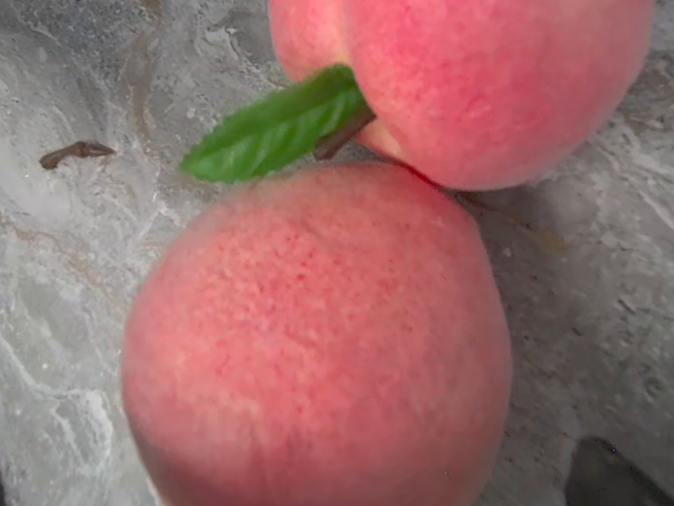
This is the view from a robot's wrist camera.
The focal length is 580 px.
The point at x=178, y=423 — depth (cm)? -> 9.5
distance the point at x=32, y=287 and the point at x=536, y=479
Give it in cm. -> 16.7
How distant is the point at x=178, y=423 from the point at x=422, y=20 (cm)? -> 7.1
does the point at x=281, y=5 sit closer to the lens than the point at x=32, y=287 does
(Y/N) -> Y
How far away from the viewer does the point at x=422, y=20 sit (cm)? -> 8.8
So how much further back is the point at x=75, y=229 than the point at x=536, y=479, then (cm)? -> 5.6
